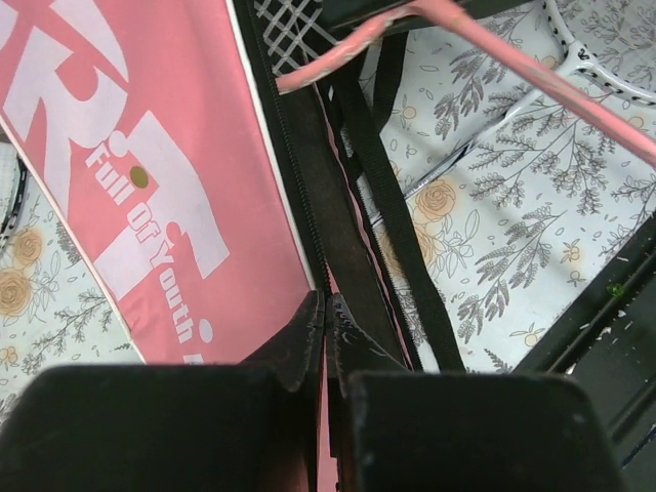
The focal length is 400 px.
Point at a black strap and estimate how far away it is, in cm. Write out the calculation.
Pixel: (365, 140)
Edge pixels: (385, 225), (409, 216)
Apparent size = sqrt((409 - 385)^2 + (225 - 216)^2) = 26 px
Actual size ≈ 1.8 cm
Distance from the camera = focal length * actual size / apparent size = 400 * 1.8 / 26 = 27.7 cm
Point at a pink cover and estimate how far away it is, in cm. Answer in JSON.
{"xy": [124, 94], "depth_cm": 20.9}
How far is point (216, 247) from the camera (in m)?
0.193
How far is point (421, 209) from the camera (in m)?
0.282
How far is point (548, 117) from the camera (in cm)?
27.1
